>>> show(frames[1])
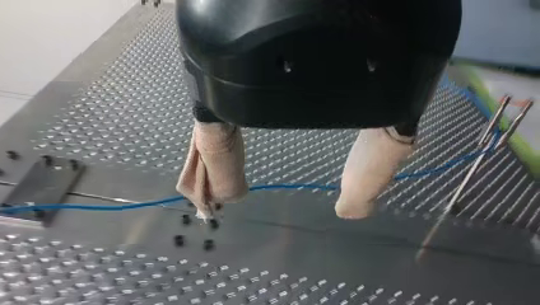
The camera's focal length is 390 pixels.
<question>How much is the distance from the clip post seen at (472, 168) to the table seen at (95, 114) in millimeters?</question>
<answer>504 millimeters</answer>
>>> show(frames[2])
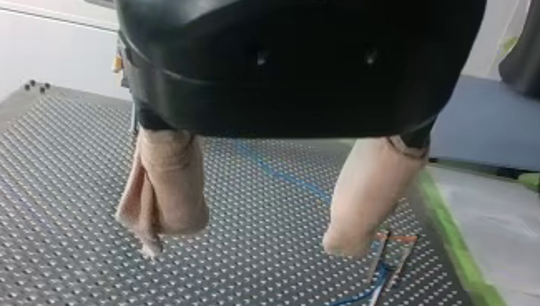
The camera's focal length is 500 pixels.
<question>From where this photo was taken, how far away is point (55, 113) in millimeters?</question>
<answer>941 millimeters</answer>
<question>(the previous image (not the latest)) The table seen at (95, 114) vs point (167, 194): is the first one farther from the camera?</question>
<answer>yes</answer>
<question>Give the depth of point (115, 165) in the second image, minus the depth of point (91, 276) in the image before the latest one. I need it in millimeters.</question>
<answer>465 millimeters</answer>
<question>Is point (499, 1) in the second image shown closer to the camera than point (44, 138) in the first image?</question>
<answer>no</answer>
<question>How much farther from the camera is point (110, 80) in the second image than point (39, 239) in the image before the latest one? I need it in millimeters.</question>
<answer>1138 millimeters</answer>
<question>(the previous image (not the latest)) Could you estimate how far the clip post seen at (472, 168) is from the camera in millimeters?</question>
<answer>484 millimeters</answer>
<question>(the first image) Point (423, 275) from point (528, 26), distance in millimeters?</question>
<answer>1213 millimeters</answer>
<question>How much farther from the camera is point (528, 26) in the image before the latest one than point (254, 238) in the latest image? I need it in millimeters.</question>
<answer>547 millimeters</answer>
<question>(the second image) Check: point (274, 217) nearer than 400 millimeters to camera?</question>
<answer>no</answer>
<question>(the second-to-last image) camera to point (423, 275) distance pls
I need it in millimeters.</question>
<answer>422 millimeters</answer>
